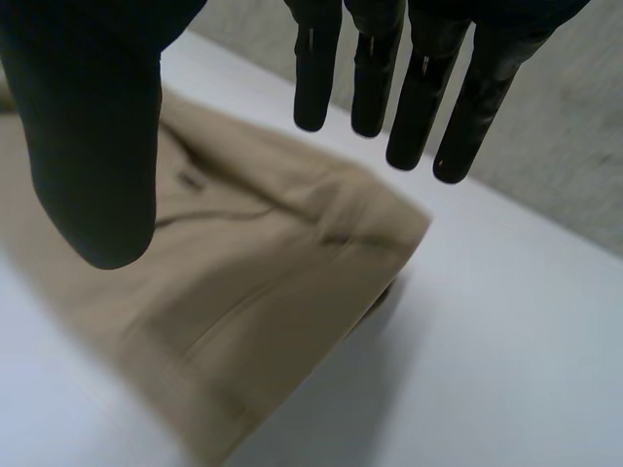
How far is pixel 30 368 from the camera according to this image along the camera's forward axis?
252 millimetres

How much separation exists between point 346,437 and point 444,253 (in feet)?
0.821

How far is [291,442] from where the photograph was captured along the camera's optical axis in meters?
0.251

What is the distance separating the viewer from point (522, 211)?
56.4 cm

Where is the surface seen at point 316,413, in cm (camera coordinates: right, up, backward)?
(0.6, -13.0, -27.1)

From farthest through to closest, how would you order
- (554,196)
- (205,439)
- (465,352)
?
(554,196), (465,352), (205,439)

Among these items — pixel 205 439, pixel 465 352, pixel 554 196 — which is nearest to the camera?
pixel 205 439

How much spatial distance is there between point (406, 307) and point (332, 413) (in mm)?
132

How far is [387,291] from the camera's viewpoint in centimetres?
37.7

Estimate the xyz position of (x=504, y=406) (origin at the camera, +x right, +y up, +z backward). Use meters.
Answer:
(0.164, -0.146, -0.316)

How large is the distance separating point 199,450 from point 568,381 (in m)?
0.329

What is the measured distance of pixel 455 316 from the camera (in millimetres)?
374

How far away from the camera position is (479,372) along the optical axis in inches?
13.17

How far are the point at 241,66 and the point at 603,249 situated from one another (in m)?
0.662

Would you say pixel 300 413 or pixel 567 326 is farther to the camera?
pixel 567 326

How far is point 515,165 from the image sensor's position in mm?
567

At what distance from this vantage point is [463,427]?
293 millimetres

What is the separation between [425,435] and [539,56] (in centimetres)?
50.2

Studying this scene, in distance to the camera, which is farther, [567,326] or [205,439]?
[567,326]

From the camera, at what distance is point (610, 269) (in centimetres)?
50.8

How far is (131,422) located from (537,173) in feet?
1.912

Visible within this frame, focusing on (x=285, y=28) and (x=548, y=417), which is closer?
(x=548, y=417)

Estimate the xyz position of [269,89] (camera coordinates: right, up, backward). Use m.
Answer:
(-0.068, 0.247, -0.673)
